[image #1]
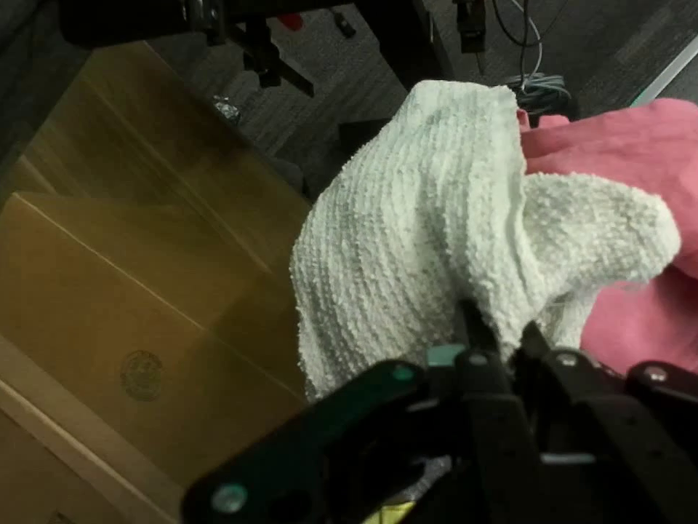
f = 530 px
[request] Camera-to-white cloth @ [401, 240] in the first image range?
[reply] 164 millimetres
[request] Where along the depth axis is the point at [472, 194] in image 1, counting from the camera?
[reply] 154 millimetres
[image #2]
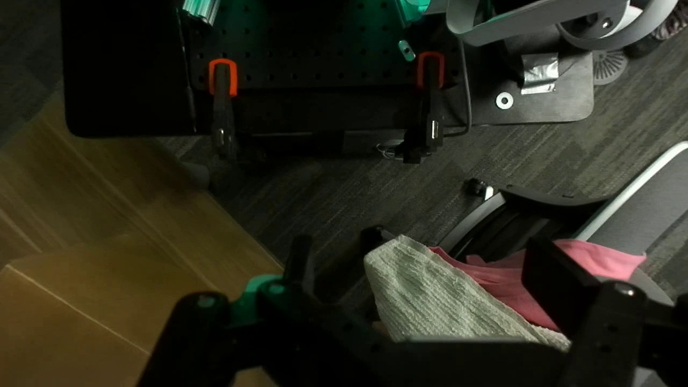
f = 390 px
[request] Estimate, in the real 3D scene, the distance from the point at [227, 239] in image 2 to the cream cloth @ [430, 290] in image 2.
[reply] 427 millimetres
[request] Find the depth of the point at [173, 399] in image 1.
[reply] 534 millimetres
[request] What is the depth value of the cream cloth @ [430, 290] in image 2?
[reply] 401 millimetres
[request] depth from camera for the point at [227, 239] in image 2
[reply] 706 millimetres
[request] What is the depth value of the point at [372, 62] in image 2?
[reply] 437 millimetres
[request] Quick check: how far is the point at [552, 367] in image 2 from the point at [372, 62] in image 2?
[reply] 397 millimetres
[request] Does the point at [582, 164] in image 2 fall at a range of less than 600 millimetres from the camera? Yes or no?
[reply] no
